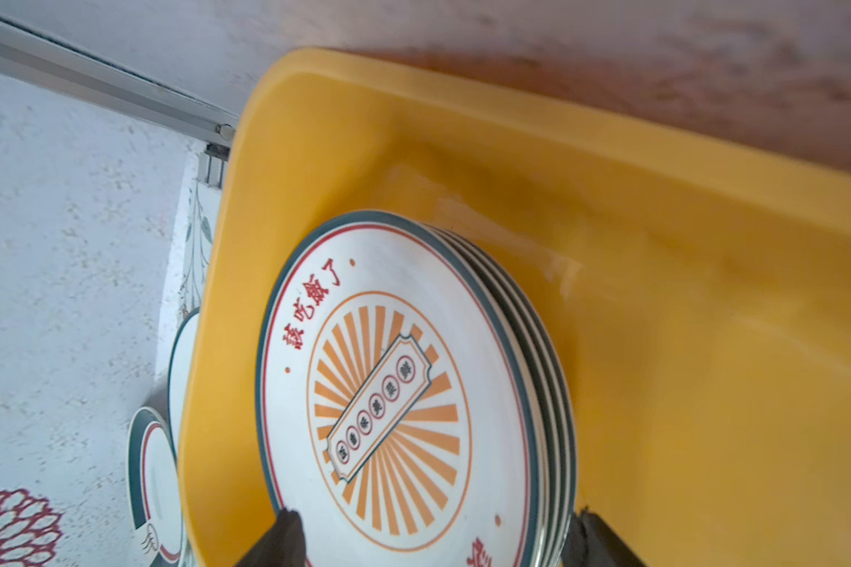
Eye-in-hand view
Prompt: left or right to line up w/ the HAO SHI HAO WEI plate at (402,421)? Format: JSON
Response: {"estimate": "left"}

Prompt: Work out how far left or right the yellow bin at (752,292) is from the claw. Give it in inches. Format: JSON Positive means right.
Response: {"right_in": 3.7}

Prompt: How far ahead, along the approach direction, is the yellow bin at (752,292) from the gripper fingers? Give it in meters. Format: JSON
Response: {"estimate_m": 0.041}

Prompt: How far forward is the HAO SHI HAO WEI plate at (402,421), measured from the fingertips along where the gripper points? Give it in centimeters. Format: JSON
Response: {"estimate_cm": 6.7}

